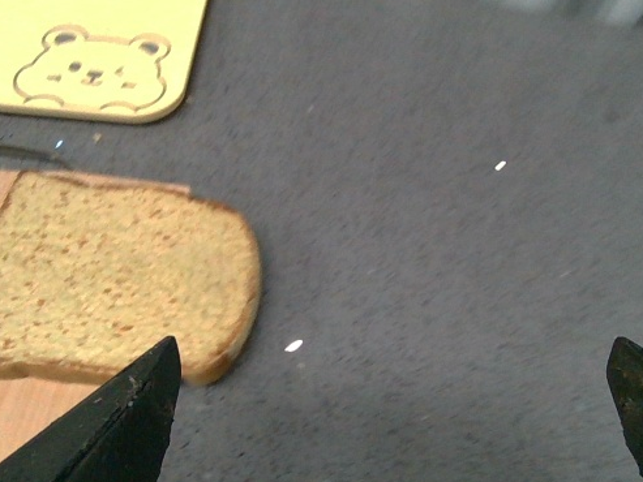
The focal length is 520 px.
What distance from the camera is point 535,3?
533 millimetres

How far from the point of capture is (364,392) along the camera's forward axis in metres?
0.278

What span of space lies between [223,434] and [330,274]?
0.109 m

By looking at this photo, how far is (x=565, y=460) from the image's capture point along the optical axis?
267 millimetres

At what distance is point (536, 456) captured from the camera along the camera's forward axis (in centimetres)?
26.7

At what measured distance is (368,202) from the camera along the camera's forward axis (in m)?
0.351

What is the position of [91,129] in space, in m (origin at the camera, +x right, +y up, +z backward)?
(-0.159, 0.077, -0.364)

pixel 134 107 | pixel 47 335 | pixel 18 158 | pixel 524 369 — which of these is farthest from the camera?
pixel 134 107

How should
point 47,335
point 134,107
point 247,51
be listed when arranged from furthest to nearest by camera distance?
1. point 247,51
2. point 134,107
3. point 47,335

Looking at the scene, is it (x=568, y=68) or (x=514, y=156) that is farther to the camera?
(x=568, y=68)

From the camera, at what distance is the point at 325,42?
0.449 metres

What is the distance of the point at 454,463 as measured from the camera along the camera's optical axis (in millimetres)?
262

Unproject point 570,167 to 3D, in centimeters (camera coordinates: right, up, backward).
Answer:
(19.2, 5.7, -39.0)

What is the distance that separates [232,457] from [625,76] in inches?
18.49

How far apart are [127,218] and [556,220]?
281 millimetres

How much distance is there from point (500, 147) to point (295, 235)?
0.180 metres

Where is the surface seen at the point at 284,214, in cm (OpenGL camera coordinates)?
(-2.3, 1.7, -33.9)

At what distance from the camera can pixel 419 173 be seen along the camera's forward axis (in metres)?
0.370

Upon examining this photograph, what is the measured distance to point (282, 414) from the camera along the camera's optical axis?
0.878 feet

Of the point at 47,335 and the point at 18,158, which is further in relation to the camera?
the point at 18,158

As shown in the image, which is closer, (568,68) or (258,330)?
(258,330)

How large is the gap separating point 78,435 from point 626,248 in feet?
1.217

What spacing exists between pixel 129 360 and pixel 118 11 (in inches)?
12.67
